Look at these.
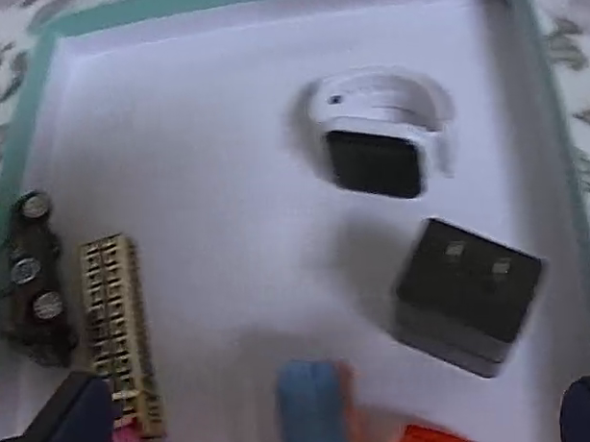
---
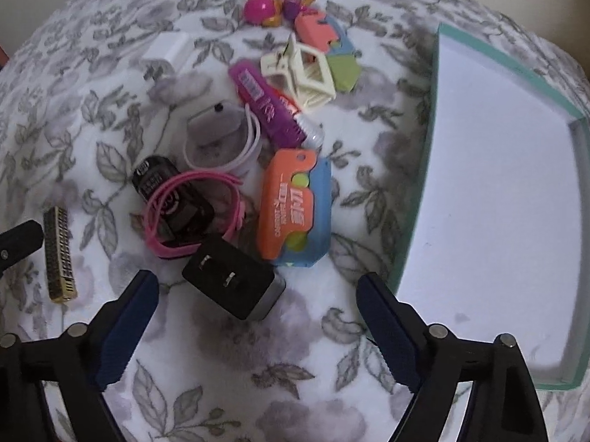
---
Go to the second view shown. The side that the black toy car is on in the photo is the left.
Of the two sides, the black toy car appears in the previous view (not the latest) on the left.
